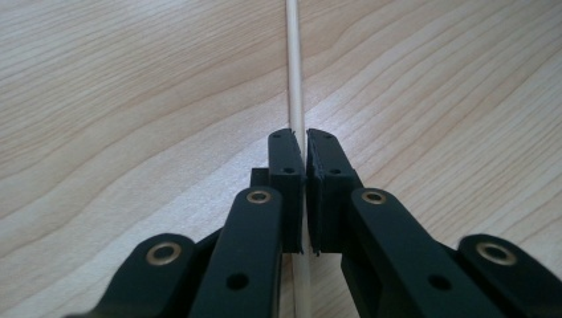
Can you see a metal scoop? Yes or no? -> no
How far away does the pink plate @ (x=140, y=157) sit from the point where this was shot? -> no pink plate visible
Give the pixel coordinates of the stick. -> (x=294, y=73)
Can you tell me which is farther away, the spot at pixel (x=508, y=219) or the spot at pixel (x=72, y=302)? -> the spot at pixel (x=508, y=219)
What is the depth value of the spot at pixel (x=540, y=21)? -> 6in
